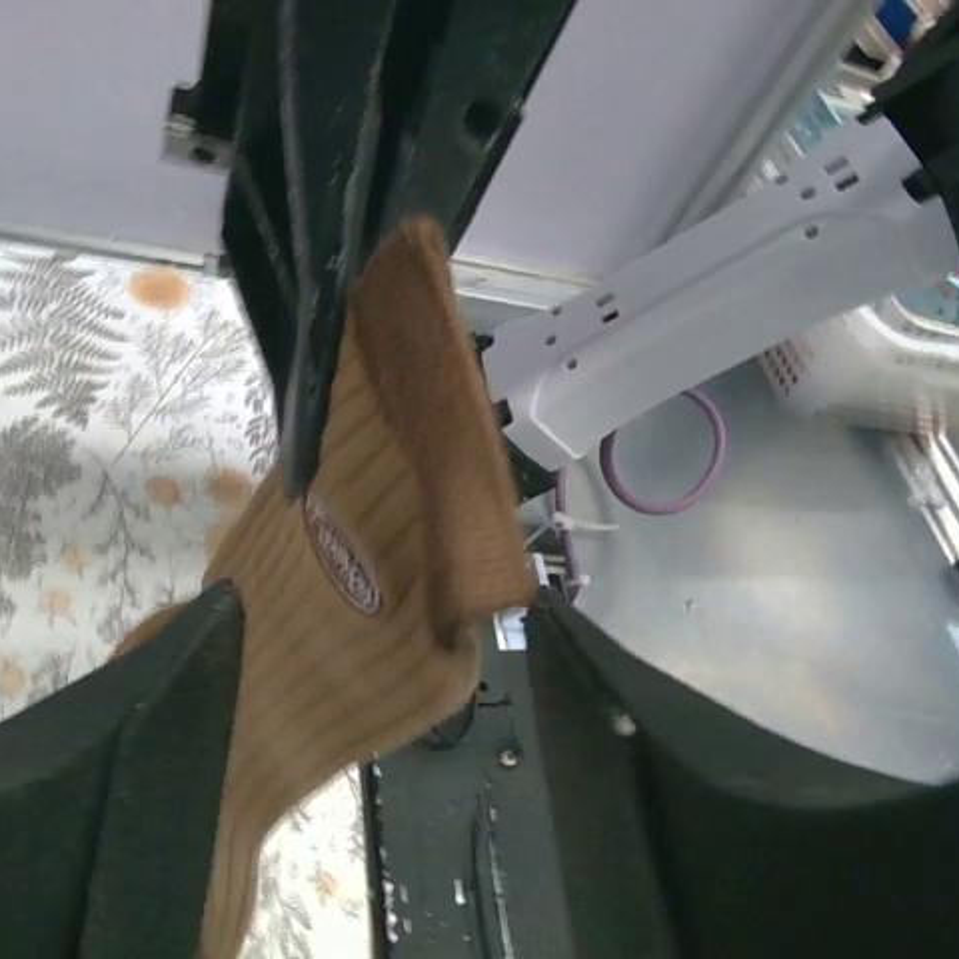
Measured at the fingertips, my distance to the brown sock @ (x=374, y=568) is 2.0 centimeters.
